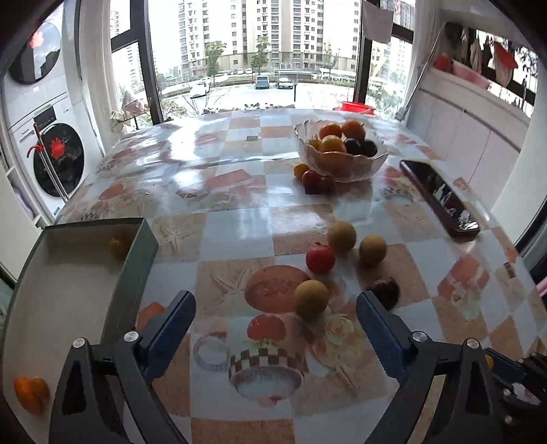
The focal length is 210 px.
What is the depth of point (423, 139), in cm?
130.3
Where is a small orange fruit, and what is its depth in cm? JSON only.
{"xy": [329, 128], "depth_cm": 26.2}
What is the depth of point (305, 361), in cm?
11.8
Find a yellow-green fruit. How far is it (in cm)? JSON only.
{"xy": [312, 293], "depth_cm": 12.8}
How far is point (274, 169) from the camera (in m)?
0.27
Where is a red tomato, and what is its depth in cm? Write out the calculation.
Pixel: (320, 258)
Opposite edges: (310, 269), (331, 249)
Size in the image = sqrt((331 - 310)**2 + (269 - 249)**2) = 29 px
Physical size ~ 2.2 cm
Depth = focal length * physical size / size in the image = 210 * 2.2 / 29 = 15.9 cm
